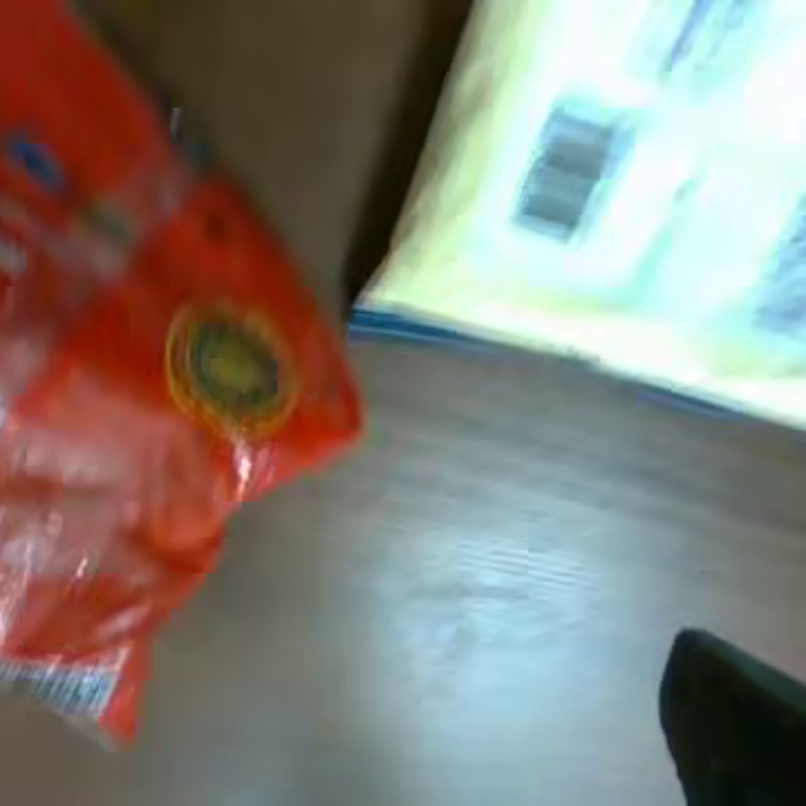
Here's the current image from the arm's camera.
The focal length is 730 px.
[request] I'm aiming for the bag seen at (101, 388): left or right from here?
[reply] left
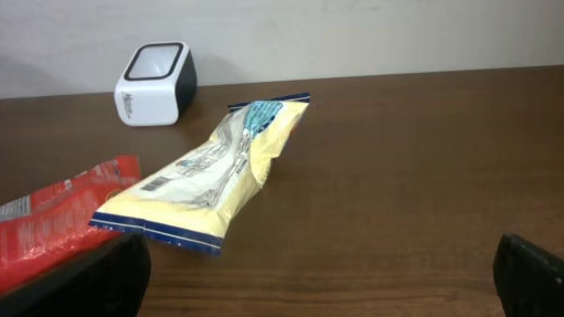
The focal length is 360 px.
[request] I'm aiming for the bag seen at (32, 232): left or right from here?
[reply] left
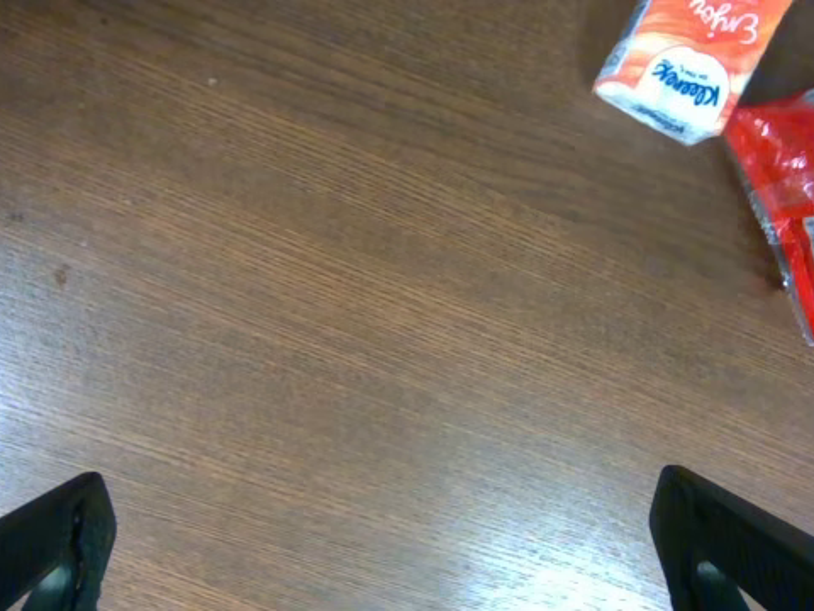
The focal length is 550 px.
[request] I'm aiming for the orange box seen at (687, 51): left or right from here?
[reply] right
